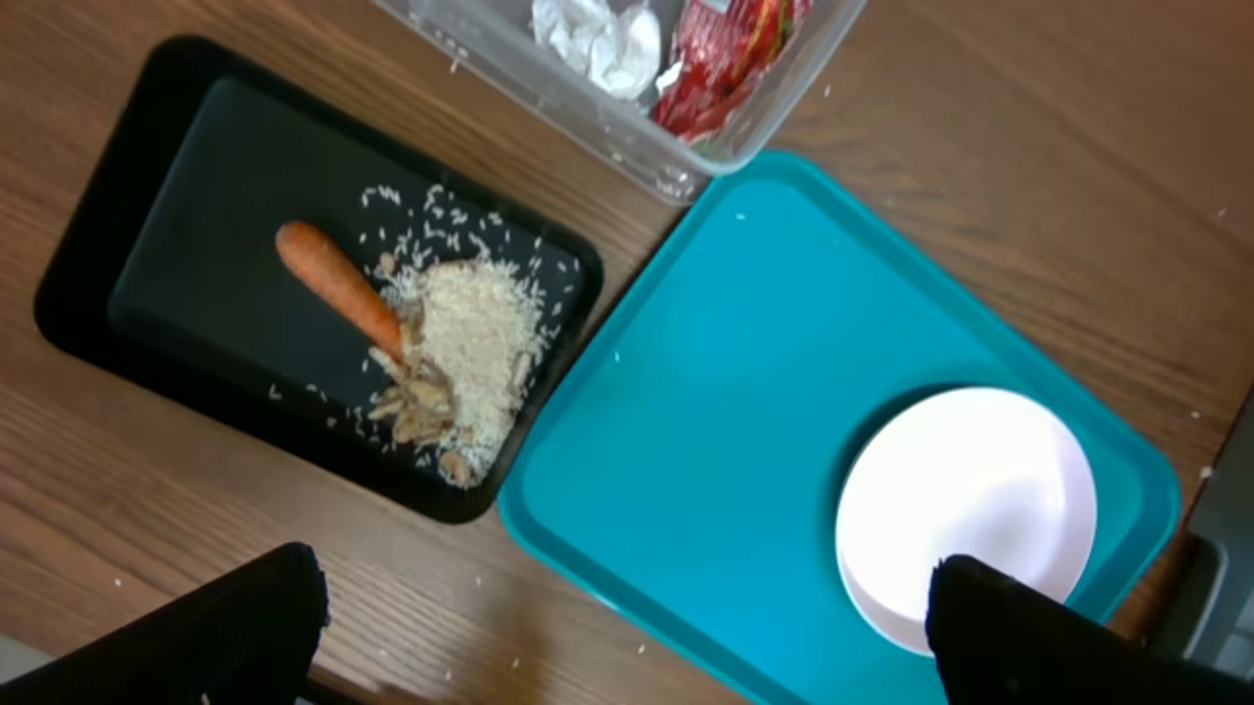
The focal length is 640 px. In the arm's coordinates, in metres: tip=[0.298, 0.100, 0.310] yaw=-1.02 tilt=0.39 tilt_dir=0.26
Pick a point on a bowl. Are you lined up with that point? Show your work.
Bowl: pixel (968, 482)
Where the gripper would land: (570, 368)
Offset right in the image: about 0.273 m
Offset up in the image: about -0.079 m
Image right, in the arm's axes = (cos(yaw), sin(yaw)) = (cos(-1.02), sin(-1.02)) = (0.523, -0.852)
Image up, in the arm's axes = (-sin(yaw), cos(yaw)) = (0.852, 0.523)
Move = offset right * image right + offset up * image up = 0.273 * (0.523, -0.852) + (-0.079) * (0.852, 0.523) = (0.075, -0.274) m
Target = tip + move = (0.298, 0.100) + (0.075, -0.274) = (0.373, -0.174) m
Distance to move = sqrt(0.075^2 + (-0.274)^2) = 0.284 m
Lined up (within 0.02 m)? 0.284 >= 0.02, so no
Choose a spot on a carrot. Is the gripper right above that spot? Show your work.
Carrot: pixel (316, 261)
Where the gripper would land: (570, 368)
Offset right in the image: about -0.144 m
Offset up in the image: about 0.062 m
Image right, in the arm's axes = (cos(yaw), sin(yaw)) = (cos(-1.02), sin(-1.02)) = (0.523, -0.852)
Image up, in the arm's axes = (-sin(yaw), cos(yaw)) = (0.852, 0.523)
Move = offset right * image right + offset up * image up = -0.144 * (0.523, -0.852) + 0.062 * (0.852, 0.523) = (-0.022, 0.155) m
Target = tip + move = (0.298, 0.100) + (-0.022, 0.155) = (0.276, 0.255) m
Distance to move = sqrt((-0.022)^2 + 0.155^2) = 0.157 m
Lined up (within 0.02 m)? 0.157 >= 0.02, so no
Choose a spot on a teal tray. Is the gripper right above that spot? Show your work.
Teal tray: pixel (790, 324)
Where the gripper would land: (570, 368)
Offset right in the image: about 0.142 m
Offset up in the image: about 0.029 m
Image right, in the arm's axes = (cos(yaw), sin(yaw)) = (cos(-1.02), sin(-1.02)) = (0.523, -0.852)
Image up, in the arm's axes = (-sin(yaw), cos(yaw)) = (0.852, 0.523)
Move = offset right * image right + offset up * image up = 0.142 * (0.523, -0.852) + 0.029 * (0.852, 0.523) = (0.099, -0.106) m
Target = tip + move = (0.298, 0.100) + (0.099, -0.106) = (0.397, -0.006) m
Distance to move = sqrt(0.099^2 + (-0.106)^2) = 0.145 m
Lined up (within 0.02 m)? 0.145 >= 0.02, so no
